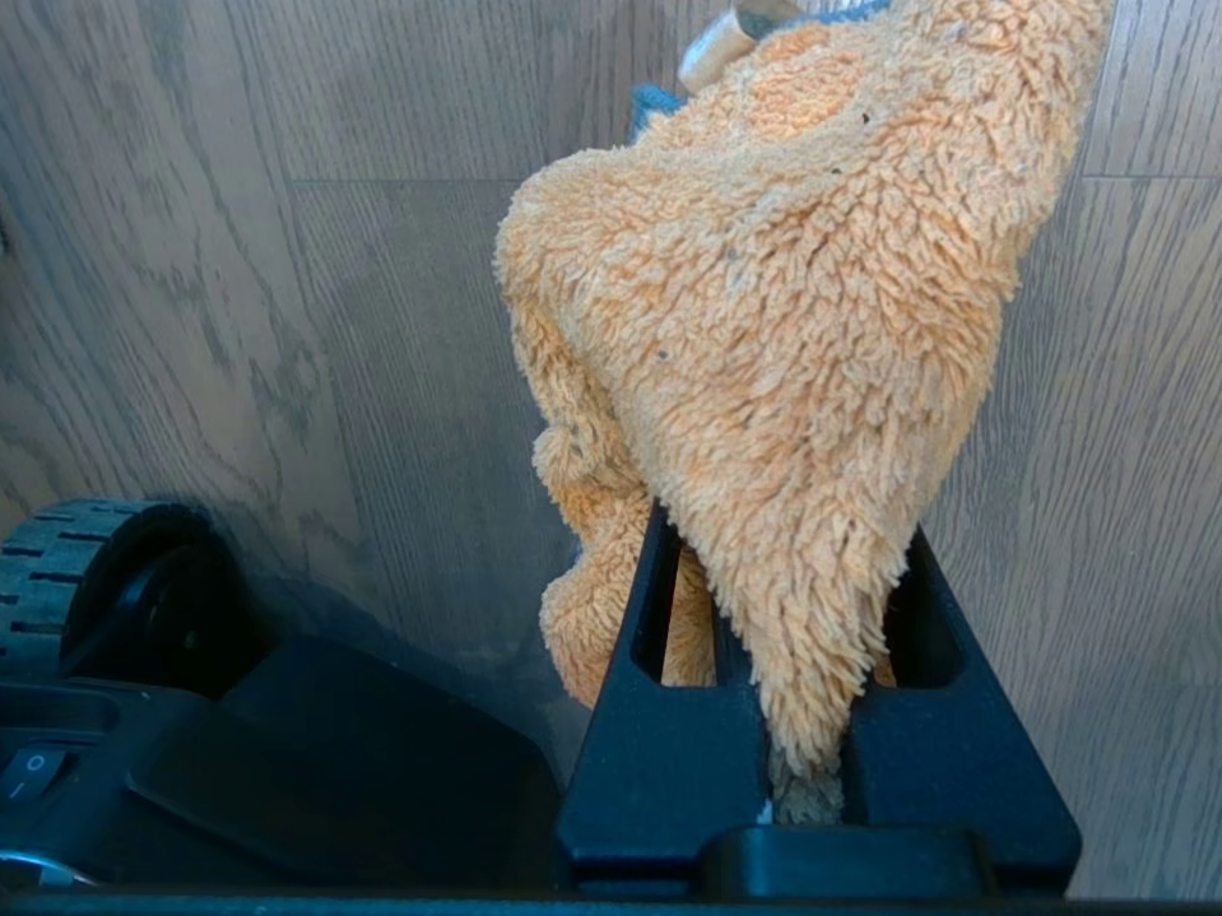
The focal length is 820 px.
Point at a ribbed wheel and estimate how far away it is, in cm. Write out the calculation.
Position in the image: (74, 551)
Endpoints: (19, 525), (101, 613)
Size in pixels = √((101 − 19)² + (613 − 525)²) = 120 px
True size ≈ 5.9 cm
Distance from the camera = focal length × true size / size in pixels = 820 × 5.9 / 120 = 40.3 cm
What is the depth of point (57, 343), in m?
0.446
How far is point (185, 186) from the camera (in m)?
0.405
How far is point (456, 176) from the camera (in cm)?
39.8
